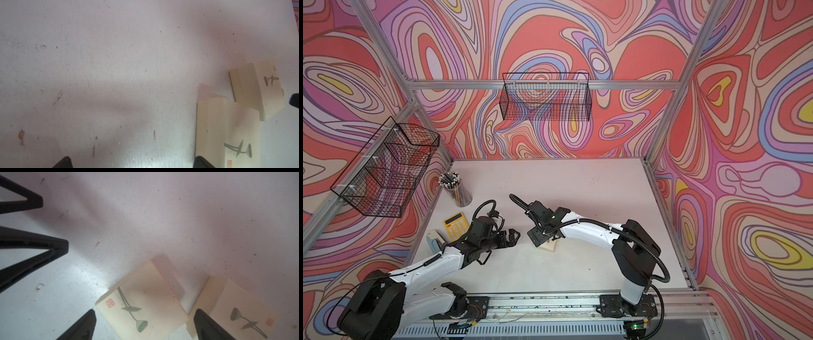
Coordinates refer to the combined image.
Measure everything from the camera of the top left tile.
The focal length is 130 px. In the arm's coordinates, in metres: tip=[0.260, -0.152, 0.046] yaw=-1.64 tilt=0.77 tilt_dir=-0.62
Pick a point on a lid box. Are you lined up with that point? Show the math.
Lid box: pixel (229, 138)
Going straight down, the gripper lands at: (116, 152)
Error right in the image ≈ 0.123 m
Error up in the image ≈ 0.009 m
Image right, in the arm's axes = (cos(yaw), sin(yaw)) = (cos(-1.64), sin(-1.64)) = (-0.069, -0.998)
Image up, in the arm's axes = (-sin(yaw), cos(yaw)) = (0.998, -0.069)
Move = error right * image right + error up * image up = 0.123 * (-0.069, -0.998) + 0.009 * (0.998, -0.069) = (0.000, -0.123) m
Goal = tip + move = (0.260, -0.152) + (0.000, -0.123) = (0.260, -0.275) m
Length of the move = sqrt(0.000^2 + (-0.123)^2) = 0.123 m
Lined up (within 0.02 m)? 0.123 >= 0.02, so no
